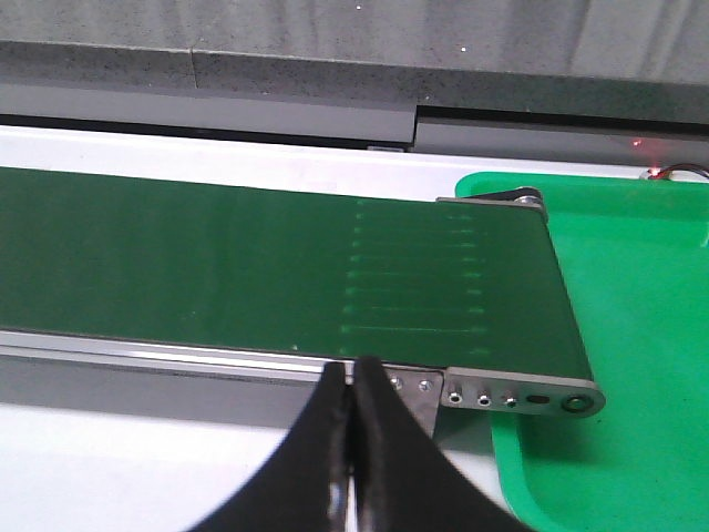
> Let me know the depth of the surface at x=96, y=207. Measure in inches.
15 inches
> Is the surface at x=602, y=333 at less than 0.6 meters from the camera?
Yes
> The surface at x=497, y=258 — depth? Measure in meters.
0.35 meters
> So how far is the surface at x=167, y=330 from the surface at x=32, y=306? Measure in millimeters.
80 millimeters
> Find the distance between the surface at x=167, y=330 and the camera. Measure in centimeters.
30 centimeters
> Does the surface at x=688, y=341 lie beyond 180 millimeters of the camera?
Yes
